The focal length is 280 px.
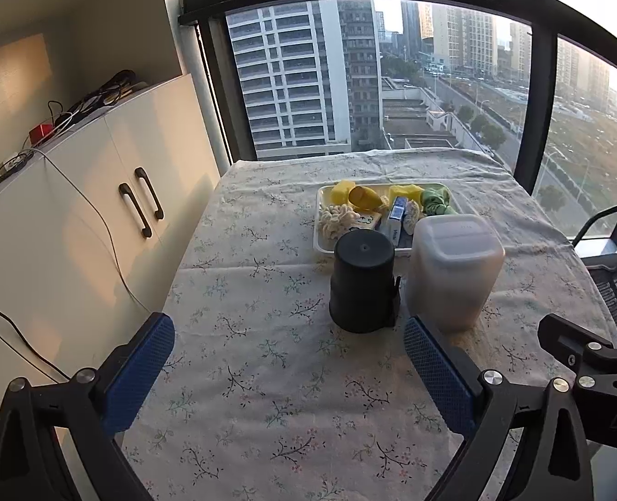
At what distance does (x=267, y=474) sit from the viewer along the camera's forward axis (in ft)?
0.759

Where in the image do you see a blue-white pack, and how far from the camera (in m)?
(396, 220), 0.432 m

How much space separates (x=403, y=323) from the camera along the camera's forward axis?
0.357 meters

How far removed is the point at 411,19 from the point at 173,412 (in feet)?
3.913

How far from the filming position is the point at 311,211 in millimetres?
560

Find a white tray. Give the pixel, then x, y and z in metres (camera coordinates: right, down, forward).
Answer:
(320, 237), at (0.019, -0.021, 0.458)

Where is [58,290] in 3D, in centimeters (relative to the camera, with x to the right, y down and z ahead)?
(-36.6, 6.6, 29.2)

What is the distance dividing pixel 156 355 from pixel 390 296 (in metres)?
0.285

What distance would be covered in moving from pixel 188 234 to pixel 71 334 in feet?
1.383

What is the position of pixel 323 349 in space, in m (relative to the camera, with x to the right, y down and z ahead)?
(0.021, 0.126, 0.345)

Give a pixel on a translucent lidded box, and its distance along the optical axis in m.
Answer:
[452, 269], 0.272 m

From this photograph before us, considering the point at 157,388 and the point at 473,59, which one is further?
the point at 473,59

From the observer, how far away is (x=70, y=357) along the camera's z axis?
0.976 feet

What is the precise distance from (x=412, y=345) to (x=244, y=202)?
55.5cm

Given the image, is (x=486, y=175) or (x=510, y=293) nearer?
(x=510, y=293)

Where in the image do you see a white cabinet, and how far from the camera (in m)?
(61, 237), 0.302 m

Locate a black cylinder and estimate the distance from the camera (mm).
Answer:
[363, 285], 305 mm

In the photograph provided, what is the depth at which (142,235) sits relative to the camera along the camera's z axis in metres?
0.505

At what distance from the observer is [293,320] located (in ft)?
1.254

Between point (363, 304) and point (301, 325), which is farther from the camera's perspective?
point (301, 325)

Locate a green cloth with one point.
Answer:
[436, 202]

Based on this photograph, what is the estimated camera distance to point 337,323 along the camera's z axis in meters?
0.367

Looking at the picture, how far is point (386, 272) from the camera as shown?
0.989 ft
